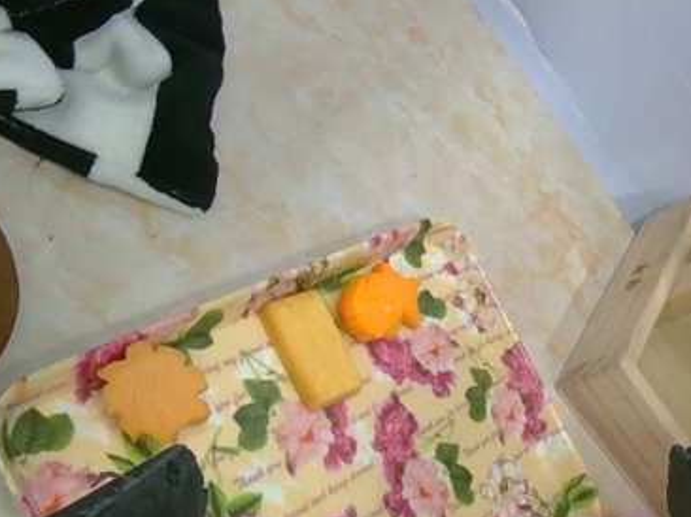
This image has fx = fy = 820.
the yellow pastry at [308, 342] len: 2 inches
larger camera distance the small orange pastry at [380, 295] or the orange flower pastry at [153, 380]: the small orange pastry
